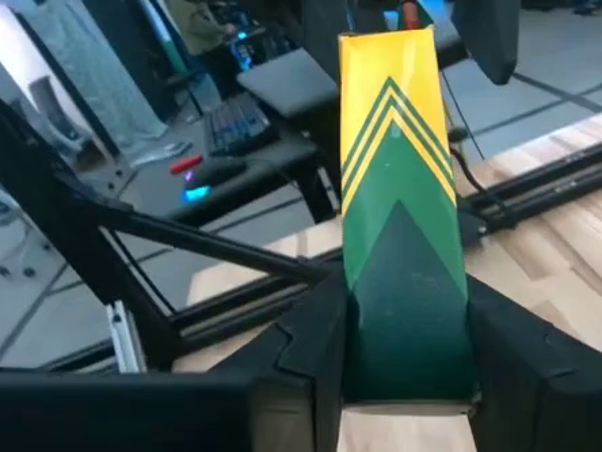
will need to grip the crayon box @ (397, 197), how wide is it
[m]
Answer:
0.025
